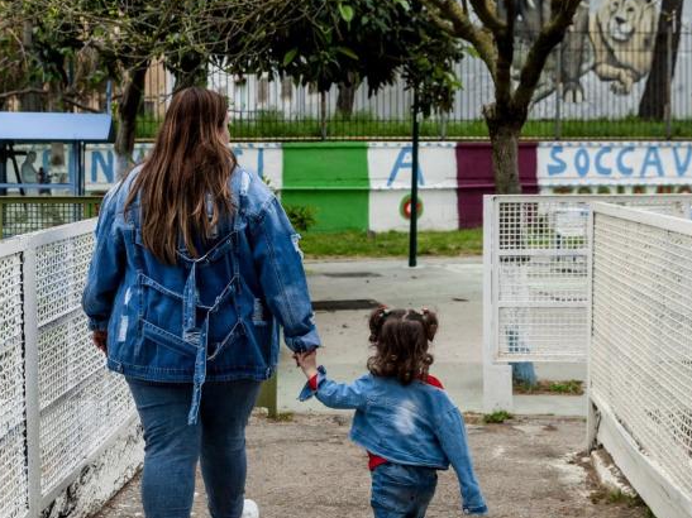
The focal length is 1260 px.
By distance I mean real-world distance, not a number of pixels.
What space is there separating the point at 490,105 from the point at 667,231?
16.9 feet

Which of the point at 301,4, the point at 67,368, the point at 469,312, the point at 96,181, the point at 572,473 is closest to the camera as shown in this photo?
the point at 67,368

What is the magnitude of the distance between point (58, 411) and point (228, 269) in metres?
1.15

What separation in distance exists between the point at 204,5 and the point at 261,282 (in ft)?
17.9

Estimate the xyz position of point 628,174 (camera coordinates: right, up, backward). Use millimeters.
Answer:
(4783, 1430, -21663)

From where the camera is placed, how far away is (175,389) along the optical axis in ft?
14.1

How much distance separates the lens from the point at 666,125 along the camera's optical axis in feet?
72.7

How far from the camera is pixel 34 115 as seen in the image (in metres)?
12.6

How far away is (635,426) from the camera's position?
5.61 m

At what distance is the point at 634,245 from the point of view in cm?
564

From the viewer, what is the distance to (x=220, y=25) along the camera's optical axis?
9835 mm

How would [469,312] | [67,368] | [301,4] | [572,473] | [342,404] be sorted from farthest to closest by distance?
[469,312], [301,4], [572,473], [67,368], [342,404]

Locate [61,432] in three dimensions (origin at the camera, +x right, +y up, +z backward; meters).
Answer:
(-1.12, -0.69, -4.94)

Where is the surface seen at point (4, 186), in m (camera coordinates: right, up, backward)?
(-3.46, 0.74, -12.64)

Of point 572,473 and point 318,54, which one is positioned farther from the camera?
point 318,54

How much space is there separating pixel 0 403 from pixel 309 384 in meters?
1.03

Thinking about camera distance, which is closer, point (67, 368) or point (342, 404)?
point (342, 404)

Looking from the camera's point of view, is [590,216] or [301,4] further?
[301,4]

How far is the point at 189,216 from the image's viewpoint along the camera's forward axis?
4163 millimetres

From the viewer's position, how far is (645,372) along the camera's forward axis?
17.7 ft

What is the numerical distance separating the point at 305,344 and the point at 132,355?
584 millimetres

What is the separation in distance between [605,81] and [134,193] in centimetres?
2077

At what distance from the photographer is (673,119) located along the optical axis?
22335 mm
